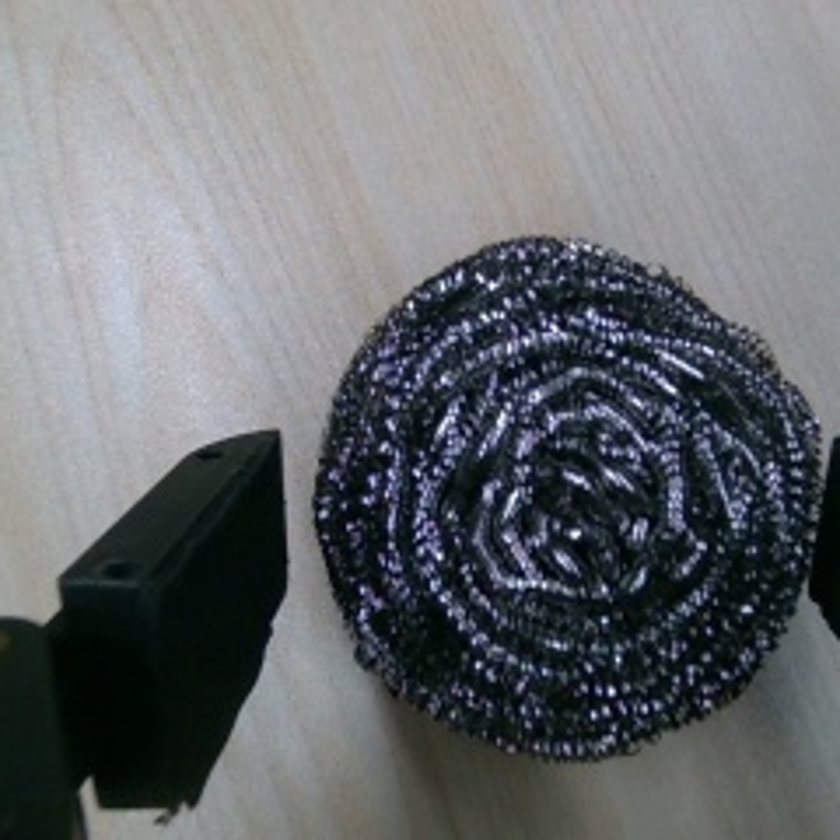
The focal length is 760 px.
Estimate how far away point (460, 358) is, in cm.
8.4
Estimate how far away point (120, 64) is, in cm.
12.6
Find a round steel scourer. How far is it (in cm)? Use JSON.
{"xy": [572, 474], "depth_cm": 8.2}
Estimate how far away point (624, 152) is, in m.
0.12
